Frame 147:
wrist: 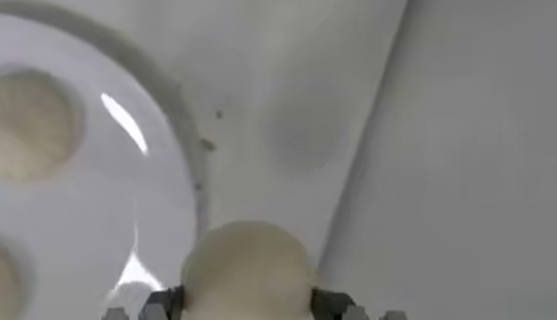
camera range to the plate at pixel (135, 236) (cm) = 36.7
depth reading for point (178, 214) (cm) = 37.0
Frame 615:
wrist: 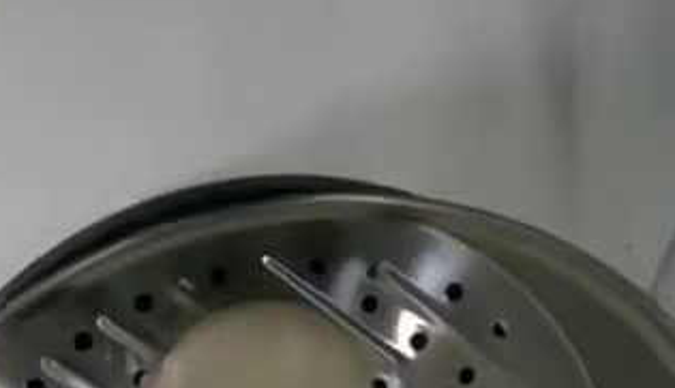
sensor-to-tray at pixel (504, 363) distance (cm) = 27.8
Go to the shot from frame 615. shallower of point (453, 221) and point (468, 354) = point (453, 221)
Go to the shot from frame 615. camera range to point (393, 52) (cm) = 42.7
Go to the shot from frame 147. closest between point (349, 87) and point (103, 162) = point (103, 162)
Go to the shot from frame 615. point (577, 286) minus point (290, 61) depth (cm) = -19.9
